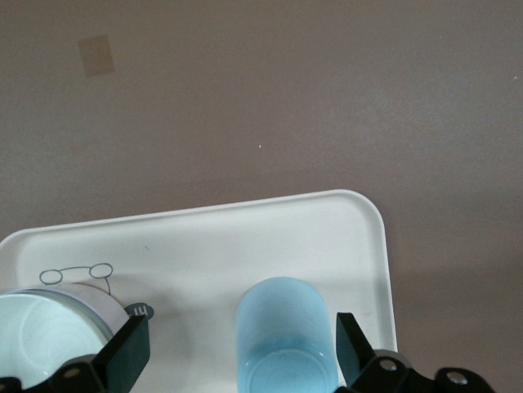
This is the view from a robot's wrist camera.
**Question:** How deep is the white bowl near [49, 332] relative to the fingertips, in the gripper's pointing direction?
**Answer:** 6.8 cm

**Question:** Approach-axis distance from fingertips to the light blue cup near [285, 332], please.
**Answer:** 0.5 cm

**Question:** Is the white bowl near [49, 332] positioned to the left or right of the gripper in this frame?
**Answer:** left

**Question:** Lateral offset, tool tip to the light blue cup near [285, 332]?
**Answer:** 2.2 cm right

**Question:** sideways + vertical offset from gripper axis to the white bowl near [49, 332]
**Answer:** 15.1 cm left / 4.3 cm down

